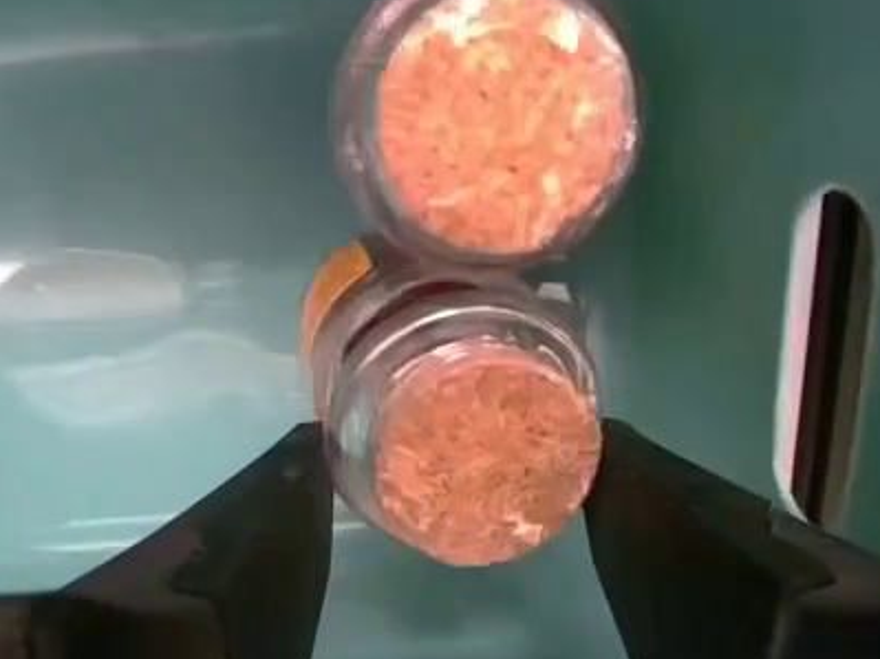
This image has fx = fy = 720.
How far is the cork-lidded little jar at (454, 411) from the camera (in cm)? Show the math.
True size ≈ 3.4 cm
Opposite edges: (326, 436), (594, 384)
Size in pixels = √((594 − 326)² + (436 − 384)²) = 273 px
Depth = focal length × true size / size in pixels = 720 × 3.4 / 273 = 9.0 cm
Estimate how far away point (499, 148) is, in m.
0.07
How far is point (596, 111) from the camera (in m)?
0.07
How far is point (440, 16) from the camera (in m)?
0.07
